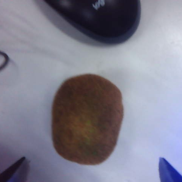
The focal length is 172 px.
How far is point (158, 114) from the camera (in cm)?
16.1
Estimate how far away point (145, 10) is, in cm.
15.3
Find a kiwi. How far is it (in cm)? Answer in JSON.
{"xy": [87, 118], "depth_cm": 11.5}
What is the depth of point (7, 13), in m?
0.165
